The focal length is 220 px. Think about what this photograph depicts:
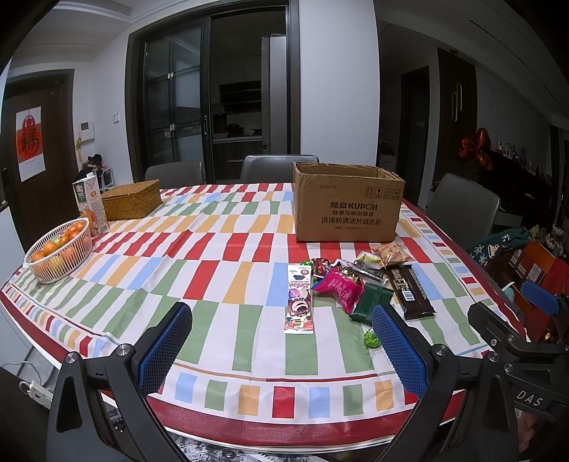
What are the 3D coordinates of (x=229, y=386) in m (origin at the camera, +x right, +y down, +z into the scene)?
(-0.058, 0.163, 0.202)

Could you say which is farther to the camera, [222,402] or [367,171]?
[367,171]

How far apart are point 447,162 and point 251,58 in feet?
10.867

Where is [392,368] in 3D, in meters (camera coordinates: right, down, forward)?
(0.136, 0.155, 0.210)

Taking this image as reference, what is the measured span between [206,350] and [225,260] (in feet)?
0.673

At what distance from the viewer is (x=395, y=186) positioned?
401 millimetres

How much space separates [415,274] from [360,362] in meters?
0.236

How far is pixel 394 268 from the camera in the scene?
0.374m

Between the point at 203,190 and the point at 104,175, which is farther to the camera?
the point at 104,175

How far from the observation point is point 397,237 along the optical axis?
0.498 meters

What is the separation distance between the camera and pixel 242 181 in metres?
1.003

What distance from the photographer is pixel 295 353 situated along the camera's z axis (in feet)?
0.808

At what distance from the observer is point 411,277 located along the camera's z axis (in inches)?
13.33

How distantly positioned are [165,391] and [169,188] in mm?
980

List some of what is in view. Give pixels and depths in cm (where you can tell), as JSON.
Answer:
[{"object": "bench", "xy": [199, 220], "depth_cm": 58.7}, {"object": "red poster", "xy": [30, 142]}, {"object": "dark sliding glass door", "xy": [187, 101]}]

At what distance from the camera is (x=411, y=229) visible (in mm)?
537

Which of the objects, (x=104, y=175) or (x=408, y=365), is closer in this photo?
(x=408, y=365)

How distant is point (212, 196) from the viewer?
30.60 inches
